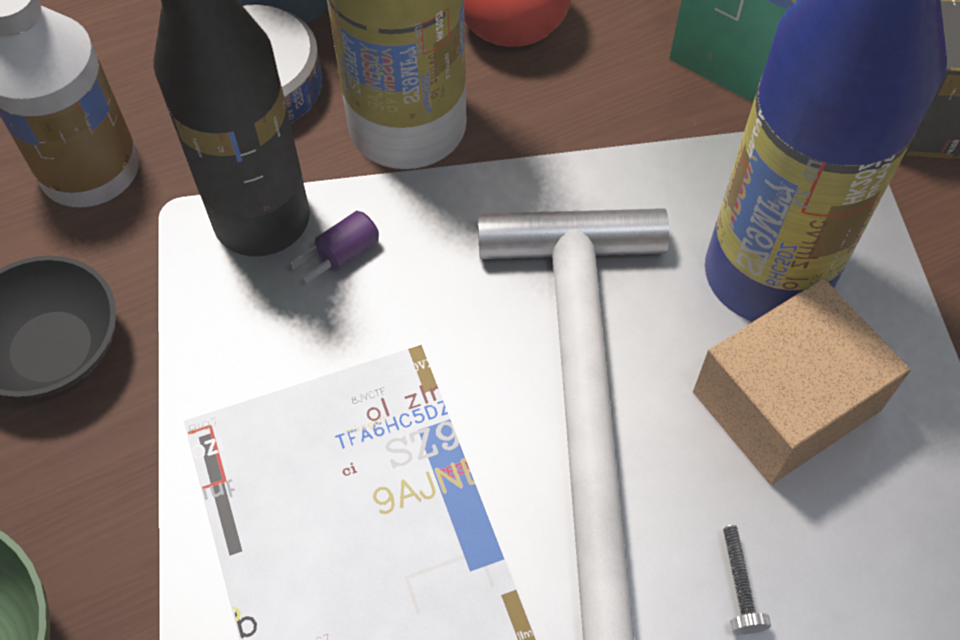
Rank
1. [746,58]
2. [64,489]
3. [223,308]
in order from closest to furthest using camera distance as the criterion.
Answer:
[64,489] < [223,308] < [746,58]

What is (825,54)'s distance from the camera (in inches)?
18.85

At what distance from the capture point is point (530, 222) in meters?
0.651

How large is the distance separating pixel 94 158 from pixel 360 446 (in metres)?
0.237

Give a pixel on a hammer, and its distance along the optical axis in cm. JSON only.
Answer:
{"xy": [585, 382], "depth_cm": 60.1}

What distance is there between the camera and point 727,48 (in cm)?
70.6

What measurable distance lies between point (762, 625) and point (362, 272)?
0.297 m

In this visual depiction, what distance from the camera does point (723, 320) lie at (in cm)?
64.8

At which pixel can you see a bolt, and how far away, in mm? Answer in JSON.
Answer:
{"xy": [743, 588], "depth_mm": 558}

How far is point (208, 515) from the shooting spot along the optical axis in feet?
1.903

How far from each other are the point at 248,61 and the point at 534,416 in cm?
24.0

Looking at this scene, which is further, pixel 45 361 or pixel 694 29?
pixel 694 29

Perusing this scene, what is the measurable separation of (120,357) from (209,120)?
15.8 centimetres

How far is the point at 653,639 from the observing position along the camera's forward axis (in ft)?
1.832

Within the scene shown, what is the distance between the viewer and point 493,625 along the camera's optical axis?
21.67 inches

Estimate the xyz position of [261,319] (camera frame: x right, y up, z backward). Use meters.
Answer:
(-0.126, 0.000, -0.650)

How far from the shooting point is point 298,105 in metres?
0.708

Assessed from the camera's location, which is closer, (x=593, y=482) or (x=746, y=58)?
(x=593, y=482)

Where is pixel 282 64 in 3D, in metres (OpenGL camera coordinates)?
(-0.123, 0.159, -0.700)
